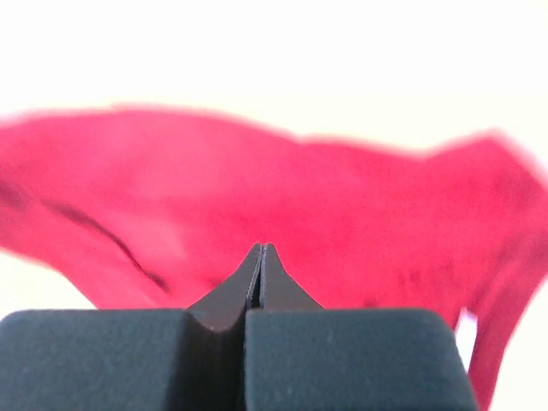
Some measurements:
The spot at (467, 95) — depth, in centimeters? 23.0 cm
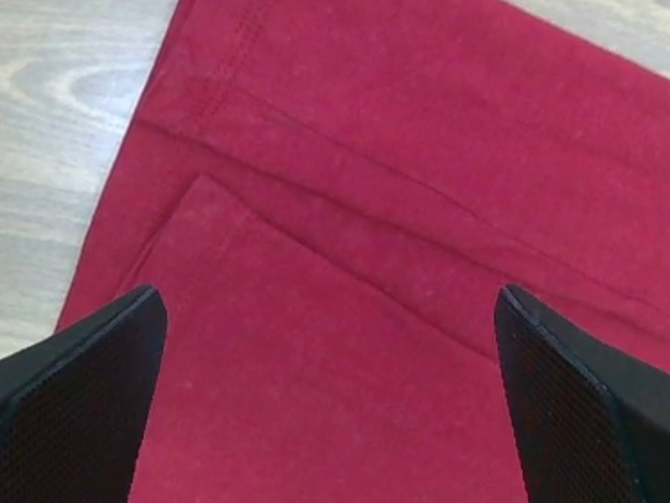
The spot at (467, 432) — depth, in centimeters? 28.3 cm
